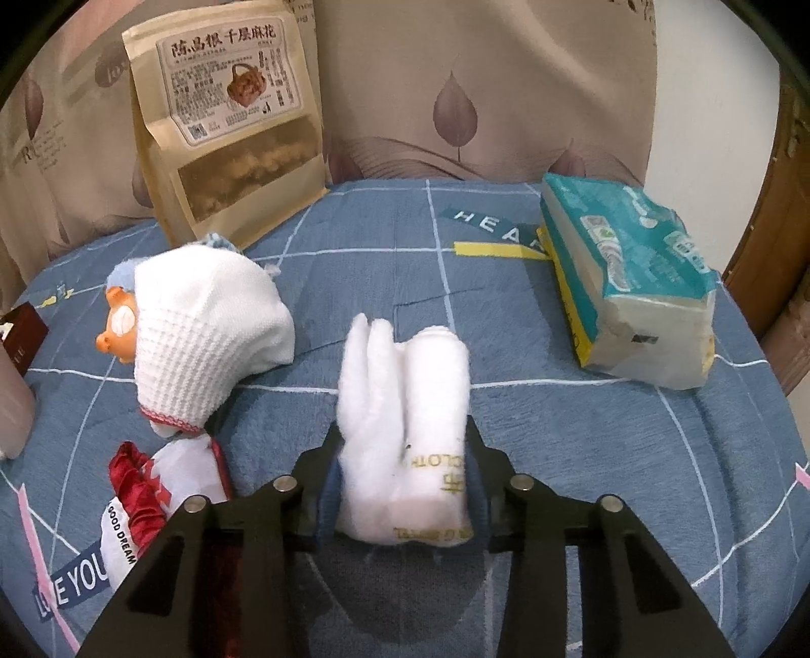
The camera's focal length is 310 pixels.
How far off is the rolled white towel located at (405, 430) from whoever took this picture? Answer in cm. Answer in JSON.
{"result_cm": 10.4}

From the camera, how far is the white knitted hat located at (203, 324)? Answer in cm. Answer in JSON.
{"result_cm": 11.0}

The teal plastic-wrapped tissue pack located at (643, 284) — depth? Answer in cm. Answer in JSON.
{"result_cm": 11.5}

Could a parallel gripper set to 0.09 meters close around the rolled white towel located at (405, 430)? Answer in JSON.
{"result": true}

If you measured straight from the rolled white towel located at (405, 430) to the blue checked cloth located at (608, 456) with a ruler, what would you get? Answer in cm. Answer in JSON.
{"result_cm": 9.8}

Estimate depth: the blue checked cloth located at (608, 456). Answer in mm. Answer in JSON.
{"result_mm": 115}

